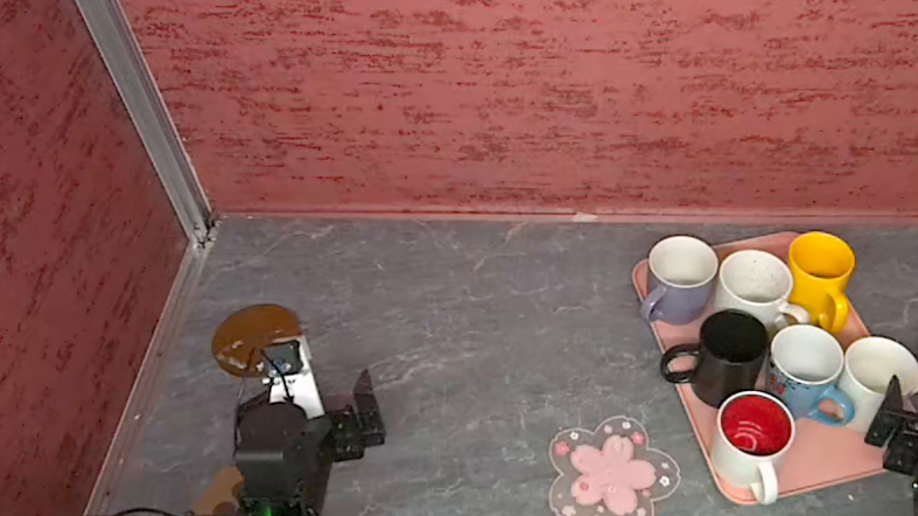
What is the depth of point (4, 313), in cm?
85.9
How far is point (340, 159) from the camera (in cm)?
118.7
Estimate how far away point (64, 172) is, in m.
0.955
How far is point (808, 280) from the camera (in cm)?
104.8
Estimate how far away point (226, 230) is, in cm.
123.5
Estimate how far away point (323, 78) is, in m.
1.081
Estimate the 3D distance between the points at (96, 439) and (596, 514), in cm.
61.9
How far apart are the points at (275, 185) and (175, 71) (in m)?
0.207
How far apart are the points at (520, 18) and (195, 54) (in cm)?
41.8
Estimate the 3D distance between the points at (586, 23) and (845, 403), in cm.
53.5
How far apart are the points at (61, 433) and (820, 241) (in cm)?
93.9
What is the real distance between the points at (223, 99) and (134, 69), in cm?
10.8
